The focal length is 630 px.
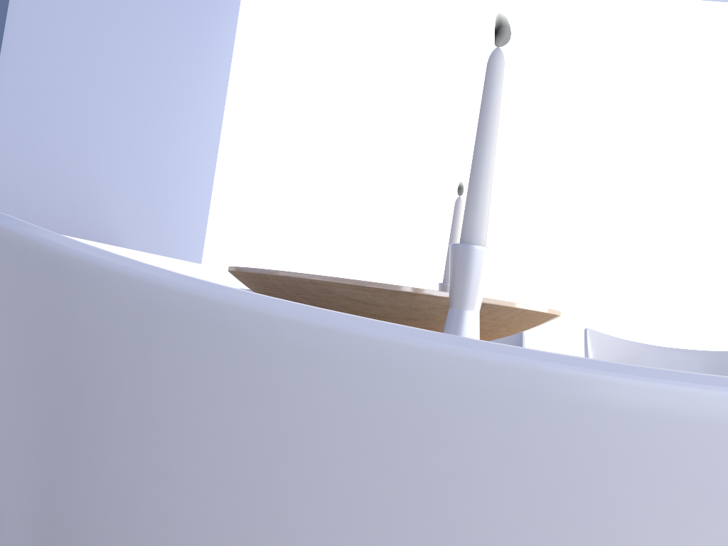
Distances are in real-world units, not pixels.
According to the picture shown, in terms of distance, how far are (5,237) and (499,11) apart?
506 millimetres

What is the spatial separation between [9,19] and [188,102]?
1323 millimetres

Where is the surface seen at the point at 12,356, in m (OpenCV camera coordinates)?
(-0.12, 0.03, 0.22)

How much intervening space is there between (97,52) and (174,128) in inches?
29.0

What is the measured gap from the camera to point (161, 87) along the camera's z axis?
2.87 meters

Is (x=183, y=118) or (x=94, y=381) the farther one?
(x=183, y=118)

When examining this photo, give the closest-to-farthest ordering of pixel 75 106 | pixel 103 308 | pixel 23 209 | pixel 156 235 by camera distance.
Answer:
pixel 103 308 < pixel 23 209 < pixel 75 106 < pixel 156 235

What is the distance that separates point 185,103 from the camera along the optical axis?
124 inches

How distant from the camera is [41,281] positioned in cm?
20

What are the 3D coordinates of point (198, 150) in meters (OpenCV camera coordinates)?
(-0.89, -0.66, 3.39)

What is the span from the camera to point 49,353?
0.66 ft

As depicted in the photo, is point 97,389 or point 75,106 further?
point 75,106

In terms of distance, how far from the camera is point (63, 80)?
7.07 ft

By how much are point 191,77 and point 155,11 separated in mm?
478

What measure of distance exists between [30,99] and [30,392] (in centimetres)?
211

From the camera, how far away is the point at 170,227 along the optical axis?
10.4 feet

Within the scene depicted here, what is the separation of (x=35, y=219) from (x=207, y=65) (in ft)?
5.17

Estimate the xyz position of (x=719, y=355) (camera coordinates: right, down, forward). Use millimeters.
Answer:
(919, 214, 1628)

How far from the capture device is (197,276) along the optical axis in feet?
7.74

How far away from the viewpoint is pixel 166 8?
281 cm

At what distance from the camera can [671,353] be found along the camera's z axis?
65.4 inches

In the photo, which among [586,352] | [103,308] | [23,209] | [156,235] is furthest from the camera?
[156,235]

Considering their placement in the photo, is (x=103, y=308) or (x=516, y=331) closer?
(x=103, y=308)
